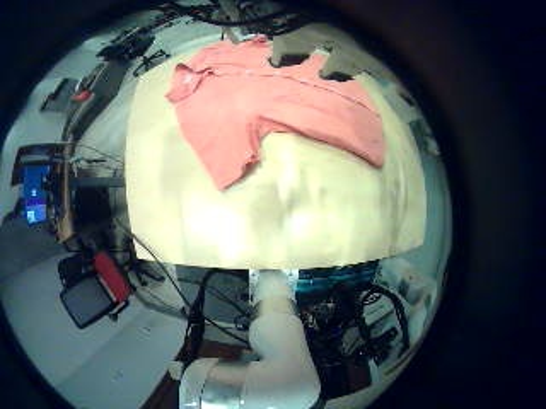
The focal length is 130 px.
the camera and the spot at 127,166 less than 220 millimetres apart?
no
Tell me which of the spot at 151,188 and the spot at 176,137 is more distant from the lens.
spot at 151,188
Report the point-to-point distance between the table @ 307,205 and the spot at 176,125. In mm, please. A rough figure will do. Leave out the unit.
368
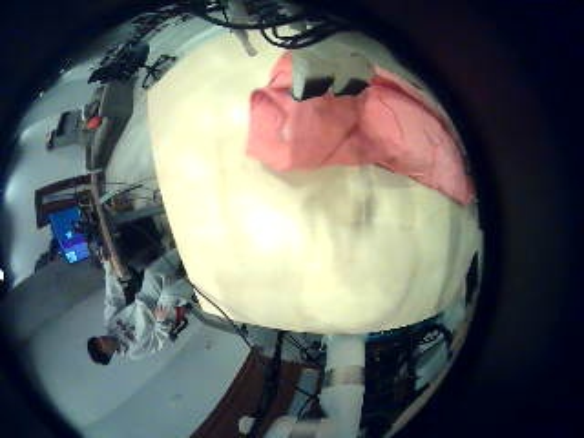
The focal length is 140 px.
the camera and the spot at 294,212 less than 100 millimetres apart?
no
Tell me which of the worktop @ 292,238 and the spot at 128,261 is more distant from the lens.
spot at 128,261
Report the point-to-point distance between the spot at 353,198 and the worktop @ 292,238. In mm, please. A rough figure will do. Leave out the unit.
110
